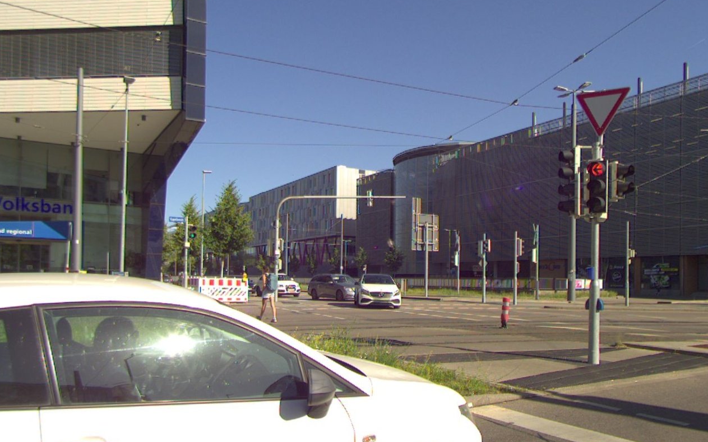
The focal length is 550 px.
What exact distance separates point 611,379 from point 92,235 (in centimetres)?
3545

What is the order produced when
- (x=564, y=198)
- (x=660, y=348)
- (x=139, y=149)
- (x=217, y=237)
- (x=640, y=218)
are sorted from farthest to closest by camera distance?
(x=640, y=218)
(x=217, y=237)
(x=139, y=149)
(x=660, y=348)
(x=564, y=198)

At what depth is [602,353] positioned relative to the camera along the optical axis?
384 inches

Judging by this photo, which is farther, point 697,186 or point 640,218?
point 640,218

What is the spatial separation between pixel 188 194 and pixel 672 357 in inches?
1591

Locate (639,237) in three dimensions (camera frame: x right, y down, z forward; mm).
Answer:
(34165, 2039, 68090)

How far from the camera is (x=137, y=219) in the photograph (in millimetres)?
33013

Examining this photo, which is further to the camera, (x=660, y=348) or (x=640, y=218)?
(x=640, y=218)

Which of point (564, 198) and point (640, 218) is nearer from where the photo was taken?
point (564, 198)

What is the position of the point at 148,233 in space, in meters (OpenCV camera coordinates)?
(-11.80, 0.70, 31.15)

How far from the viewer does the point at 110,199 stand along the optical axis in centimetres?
3243

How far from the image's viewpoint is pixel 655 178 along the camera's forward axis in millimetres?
66702

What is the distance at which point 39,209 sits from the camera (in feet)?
108

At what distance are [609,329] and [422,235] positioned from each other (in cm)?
2116

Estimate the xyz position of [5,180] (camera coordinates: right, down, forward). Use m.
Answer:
(-19.36, -2.14, 29.96)

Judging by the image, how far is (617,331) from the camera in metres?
13.5

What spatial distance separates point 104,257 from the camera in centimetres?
3190

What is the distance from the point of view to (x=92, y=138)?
30.9m

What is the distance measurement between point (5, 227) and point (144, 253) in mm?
7012

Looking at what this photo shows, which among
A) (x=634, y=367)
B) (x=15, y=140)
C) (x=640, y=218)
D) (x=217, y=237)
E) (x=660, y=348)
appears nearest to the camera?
(x=634, y=367)

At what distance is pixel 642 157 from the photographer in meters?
69.5

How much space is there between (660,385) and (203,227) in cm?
3119

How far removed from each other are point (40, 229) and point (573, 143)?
27579 millimetres
